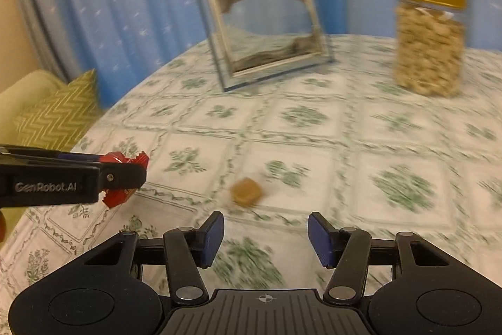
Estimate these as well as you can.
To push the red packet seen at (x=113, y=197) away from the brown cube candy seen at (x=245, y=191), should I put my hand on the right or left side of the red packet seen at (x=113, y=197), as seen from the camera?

right

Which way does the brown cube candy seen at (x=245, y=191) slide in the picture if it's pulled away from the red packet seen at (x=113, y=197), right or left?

right

